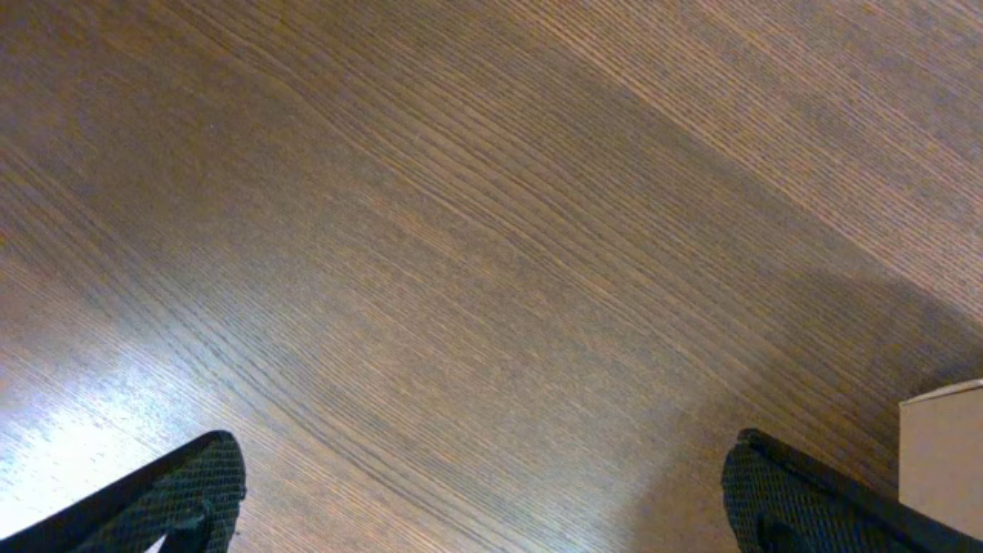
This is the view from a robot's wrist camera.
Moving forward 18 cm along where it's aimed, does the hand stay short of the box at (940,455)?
No.
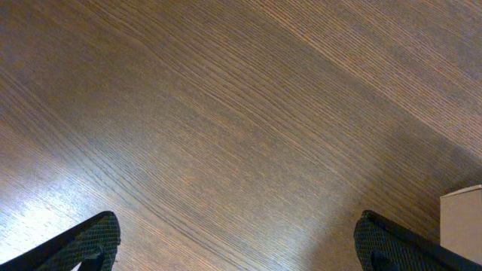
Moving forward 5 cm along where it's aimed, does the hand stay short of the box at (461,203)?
Yes.
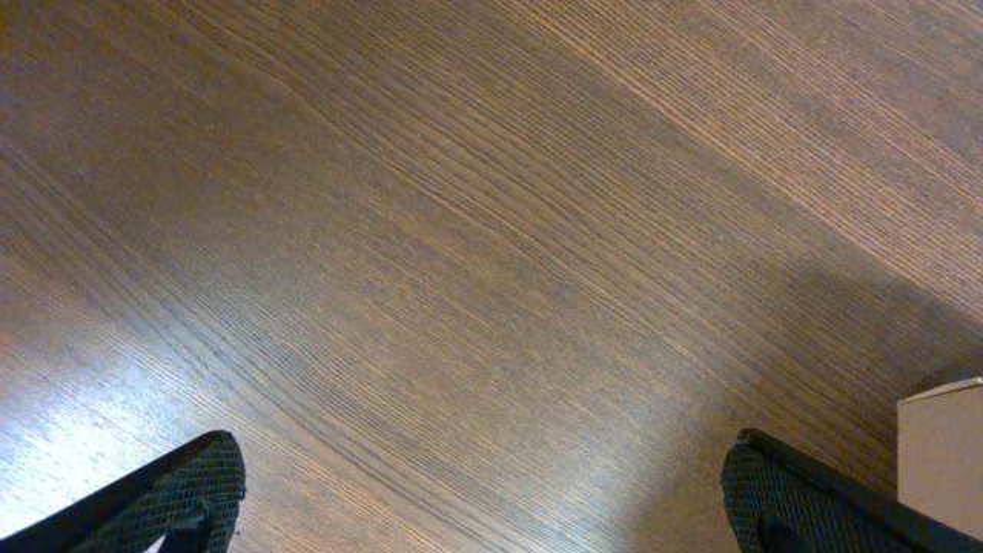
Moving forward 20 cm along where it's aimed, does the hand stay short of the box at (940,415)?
No.
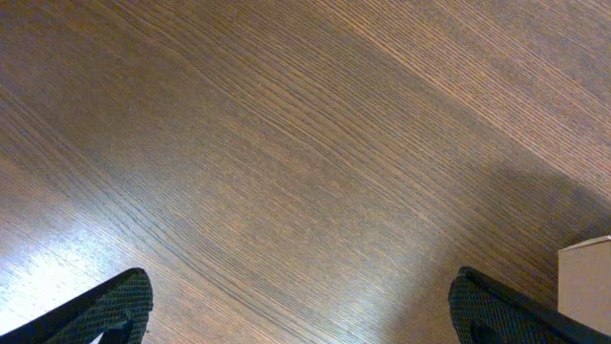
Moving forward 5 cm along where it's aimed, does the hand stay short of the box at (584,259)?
Yes.
